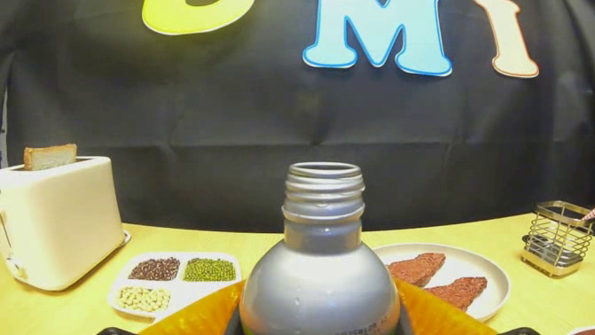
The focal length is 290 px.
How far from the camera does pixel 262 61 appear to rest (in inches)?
21.34

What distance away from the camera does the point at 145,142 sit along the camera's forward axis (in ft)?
1.83

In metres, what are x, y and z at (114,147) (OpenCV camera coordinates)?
(-0.408, -0.050, 0.556)

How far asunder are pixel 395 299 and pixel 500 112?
26.89 inches

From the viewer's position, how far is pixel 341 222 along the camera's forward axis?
0.10m

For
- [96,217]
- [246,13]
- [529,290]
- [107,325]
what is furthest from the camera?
[246,13]

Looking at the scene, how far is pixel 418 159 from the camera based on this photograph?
573 mm

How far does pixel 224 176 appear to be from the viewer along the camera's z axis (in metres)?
0.57

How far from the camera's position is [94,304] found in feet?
0.78

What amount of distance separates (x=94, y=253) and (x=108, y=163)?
0.511 feet

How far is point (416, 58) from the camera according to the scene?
0.55 m

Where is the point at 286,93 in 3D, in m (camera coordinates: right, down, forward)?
(-0.022, -0.166, 0.551)

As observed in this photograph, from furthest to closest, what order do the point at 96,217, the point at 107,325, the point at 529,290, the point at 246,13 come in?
the point at 246,13, the point at 96,217, the point at 529,290, the point at 107,325

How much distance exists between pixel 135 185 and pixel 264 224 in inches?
11.93

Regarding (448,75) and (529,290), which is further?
(448,75)

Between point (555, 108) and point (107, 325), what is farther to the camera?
point (555, 108)

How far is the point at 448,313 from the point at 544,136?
0.80 m

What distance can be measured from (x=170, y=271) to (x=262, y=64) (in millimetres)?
453

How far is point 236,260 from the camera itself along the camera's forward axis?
0.40 meters

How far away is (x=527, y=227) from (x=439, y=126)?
32.0 centimetres

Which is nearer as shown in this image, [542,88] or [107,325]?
[107,325]

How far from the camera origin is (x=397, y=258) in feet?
1.23

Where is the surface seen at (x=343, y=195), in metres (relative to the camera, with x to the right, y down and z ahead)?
(0.016, 0.011, 0.097)
